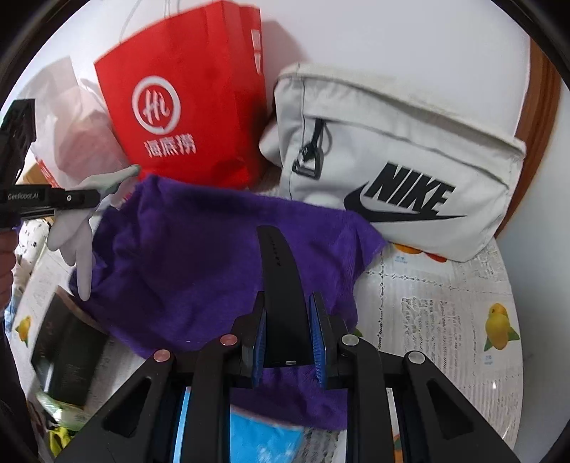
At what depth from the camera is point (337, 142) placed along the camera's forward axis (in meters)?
0.20

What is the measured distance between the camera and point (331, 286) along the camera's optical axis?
0.20m

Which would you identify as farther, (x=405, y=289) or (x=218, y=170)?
(x=218, y=170)

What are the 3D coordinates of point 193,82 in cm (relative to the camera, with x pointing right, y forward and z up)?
(-10.9, 18.2, 18.1)

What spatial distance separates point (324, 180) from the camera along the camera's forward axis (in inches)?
8.67

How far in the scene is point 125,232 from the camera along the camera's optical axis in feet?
0.84

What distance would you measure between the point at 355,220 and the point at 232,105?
189mm

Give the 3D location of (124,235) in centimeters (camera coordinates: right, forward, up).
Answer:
(-24.0, 25.4, 1.0)

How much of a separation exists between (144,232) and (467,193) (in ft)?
1.33

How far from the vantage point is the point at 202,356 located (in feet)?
0.21

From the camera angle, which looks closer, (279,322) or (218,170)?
(279,322)

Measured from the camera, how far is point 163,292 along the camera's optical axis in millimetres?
207

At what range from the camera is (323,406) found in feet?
0.39

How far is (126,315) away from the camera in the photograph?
185 millimetres

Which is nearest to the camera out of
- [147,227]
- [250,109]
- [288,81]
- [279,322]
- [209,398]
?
[209,398]

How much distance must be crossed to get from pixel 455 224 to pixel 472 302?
102 mm

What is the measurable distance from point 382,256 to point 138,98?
0.38 m
